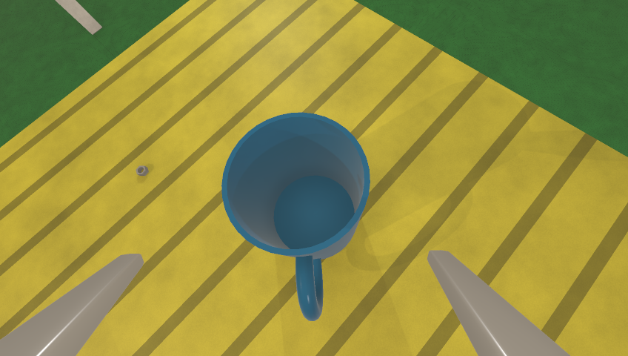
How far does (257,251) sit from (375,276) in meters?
0.11

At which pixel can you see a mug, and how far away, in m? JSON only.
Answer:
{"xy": [298, 193], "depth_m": 0.247}

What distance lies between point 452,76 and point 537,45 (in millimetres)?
1182

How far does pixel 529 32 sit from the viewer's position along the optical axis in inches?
42.86

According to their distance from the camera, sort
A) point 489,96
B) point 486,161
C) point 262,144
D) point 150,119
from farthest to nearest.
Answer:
point 150,119 > point 489,96 > point 486,161 > point 262,144

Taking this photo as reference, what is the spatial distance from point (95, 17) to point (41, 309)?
1757 millimetres

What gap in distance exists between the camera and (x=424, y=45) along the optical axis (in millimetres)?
291

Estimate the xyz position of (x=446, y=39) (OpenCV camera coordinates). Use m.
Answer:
(0.566, -0.592, 1.118)

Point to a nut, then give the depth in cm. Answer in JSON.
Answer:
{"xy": [141, 169], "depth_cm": 27.5}

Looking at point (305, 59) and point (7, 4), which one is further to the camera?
point (7, 4)

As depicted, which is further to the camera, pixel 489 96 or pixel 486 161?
pixel 489 96

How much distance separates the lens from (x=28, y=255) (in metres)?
0.26

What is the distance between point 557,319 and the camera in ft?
0.65

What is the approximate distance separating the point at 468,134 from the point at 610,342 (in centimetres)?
18.6

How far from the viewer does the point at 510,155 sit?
0.24 metres

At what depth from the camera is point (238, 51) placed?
1.033 feet

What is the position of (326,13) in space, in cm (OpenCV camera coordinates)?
(1.6, -20.1, 32.0)

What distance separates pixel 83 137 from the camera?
11.71 inches

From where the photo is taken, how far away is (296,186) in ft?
0.82
